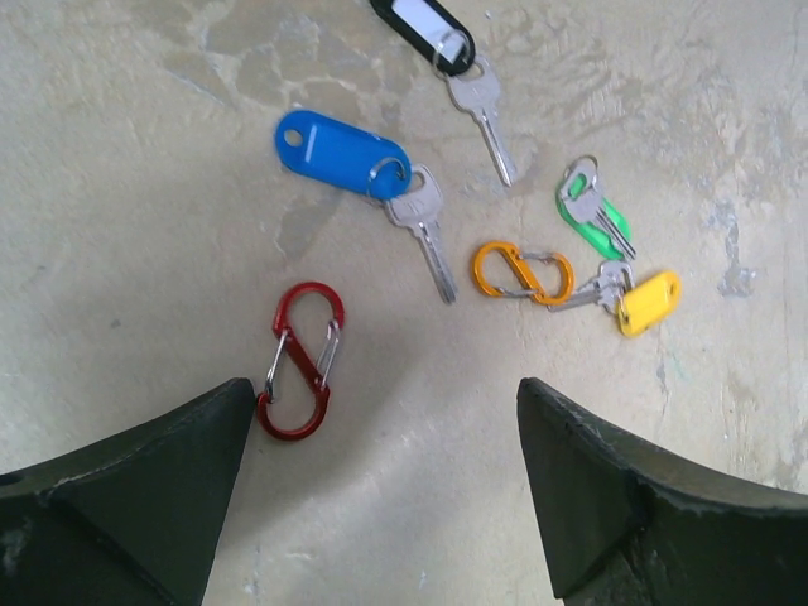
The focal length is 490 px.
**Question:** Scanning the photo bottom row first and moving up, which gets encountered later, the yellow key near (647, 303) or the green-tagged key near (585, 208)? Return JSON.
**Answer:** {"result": "the green-tagged key"}

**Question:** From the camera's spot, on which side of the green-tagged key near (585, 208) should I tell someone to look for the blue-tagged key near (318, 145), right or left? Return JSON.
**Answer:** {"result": "left"}

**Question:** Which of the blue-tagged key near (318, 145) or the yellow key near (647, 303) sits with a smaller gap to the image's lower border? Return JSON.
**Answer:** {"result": "the yellow key"}

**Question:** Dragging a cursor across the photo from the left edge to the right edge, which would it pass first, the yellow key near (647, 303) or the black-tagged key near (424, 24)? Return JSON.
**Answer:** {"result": "the black-tagged key"}

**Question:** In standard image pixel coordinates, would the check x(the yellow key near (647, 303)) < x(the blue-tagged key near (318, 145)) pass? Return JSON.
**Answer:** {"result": "no"}

